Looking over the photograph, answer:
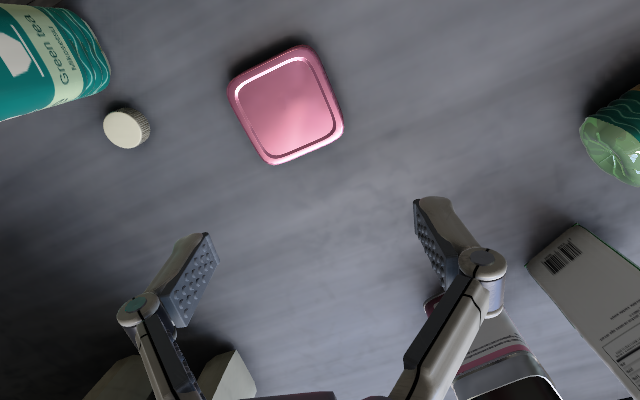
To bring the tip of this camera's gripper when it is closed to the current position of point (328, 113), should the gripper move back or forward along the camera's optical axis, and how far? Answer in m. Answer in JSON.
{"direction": "forward", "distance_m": 0.127}

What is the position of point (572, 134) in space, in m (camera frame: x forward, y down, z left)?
(0.278, -0.056, -0.216)

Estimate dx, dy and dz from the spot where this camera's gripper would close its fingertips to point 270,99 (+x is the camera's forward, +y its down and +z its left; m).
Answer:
(0.122, -0.092, 0.034)

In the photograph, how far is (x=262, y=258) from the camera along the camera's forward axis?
1.128ft

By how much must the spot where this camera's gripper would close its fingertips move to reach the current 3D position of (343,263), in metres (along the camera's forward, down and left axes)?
(0.217, 0.053, -0.029)

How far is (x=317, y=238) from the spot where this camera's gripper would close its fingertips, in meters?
0.20

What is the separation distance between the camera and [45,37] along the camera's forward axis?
0.20m

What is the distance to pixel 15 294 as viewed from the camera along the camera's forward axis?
14.65 inches

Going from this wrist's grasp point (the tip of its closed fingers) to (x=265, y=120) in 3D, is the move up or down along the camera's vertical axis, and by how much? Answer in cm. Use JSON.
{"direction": "up", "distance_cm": 7.8}

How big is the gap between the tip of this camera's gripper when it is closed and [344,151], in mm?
171

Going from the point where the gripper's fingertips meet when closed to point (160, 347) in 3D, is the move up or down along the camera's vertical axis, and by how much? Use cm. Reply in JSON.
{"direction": "down", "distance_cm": 2.3}

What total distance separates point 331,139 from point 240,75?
84mm

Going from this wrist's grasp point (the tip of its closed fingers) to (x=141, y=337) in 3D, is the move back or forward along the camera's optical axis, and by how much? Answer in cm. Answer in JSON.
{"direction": "back", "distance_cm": 4.1}

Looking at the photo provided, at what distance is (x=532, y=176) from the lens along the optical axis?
297mm

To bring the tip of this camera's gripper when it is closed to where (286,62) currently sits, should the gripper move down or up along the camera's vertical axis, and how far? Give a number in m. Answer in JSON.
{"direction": "up", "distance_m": 0.115}

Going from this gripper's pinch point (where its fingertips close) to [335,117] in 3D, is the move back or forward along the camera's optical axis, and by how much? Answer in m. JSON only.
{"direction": "forward", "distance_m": 0.127}

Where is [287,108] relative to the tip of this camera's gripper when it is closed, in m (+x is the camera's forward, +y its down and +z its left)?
(0.125, -0.086, 0.022)

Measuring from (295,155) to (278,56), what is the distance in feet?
0.25

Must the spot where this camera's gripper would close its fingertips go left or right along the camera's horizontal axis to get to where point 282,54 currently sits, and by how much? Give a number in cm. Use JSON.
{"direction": "left", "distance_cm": 2.3}

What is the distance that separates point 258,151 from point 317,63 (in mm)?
83
